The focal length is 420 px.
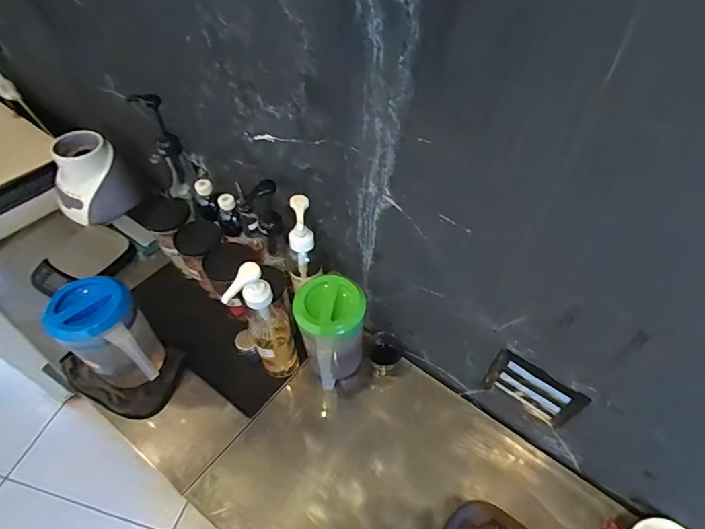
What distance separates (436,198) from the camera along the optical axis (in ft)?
1.841

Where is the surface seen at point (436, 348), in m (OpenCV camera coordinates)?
(0.176, 0.172, 0.860)

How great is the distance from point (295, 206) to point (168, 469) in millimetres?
549

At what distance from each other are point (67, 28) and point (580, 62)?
959 mm

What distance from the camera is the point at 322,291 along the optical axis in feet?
2.535

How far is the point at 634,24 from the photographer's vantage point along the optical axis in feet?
0.992

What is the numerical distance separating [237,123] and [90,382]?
592 mm

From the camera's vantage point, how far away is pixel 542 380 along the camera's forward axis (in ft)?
2.185

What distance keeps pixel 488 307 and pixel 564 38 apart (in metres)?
0.395

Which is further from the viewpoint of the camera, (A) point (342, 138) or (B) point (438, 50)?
(A) point (342, 138)

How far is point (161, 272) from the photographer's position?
1099mm

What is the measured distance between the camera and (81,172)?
1.107 metres

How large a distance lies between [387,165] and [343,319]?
291 millimetres

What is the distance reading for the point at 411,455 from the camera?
2.703ft

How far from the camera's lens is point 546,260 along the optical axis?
1.634ft

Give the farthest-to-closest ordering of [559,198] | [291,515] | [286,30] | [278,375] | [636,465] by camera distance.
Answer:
[278,375], [291,515], [636,465], [286,30], [559,198]

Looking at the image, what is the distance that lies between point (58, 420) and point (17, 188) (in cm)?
86.6

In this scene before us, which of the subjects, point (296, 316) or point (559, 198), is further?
point (296, 316)

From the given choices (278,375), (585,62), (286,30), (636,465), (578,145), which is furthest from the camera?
(278,375)

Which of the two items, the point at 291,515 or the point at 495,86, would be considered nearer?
the point at 495,86

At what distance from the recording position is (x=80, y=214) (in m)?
1.123

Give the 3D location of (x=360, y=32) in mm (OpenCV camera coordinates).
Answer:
(11, -260, 479)

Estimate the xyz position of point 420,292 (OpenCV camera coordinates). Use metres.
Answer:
(0.124, 0.049, 0.745)
